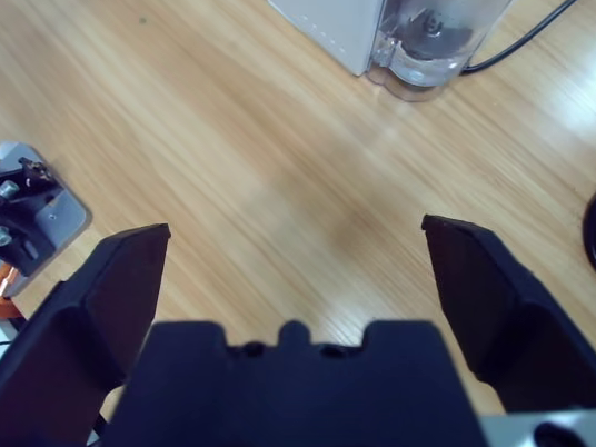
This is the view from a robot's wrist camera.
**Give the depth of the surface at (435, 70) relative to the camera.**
Roughly 0.277 m.

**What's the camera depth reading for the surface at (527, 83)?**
Roughly 0.315 m.

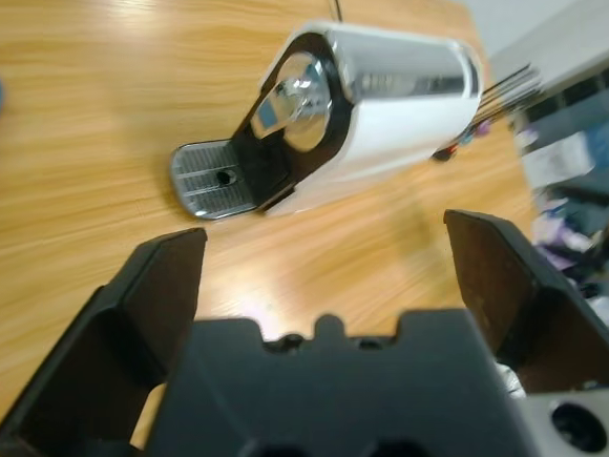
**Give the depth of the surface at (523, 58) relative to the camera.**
Roughly 1.840 m.

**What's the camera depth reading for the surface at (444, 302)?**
Roughly 0.566 m.

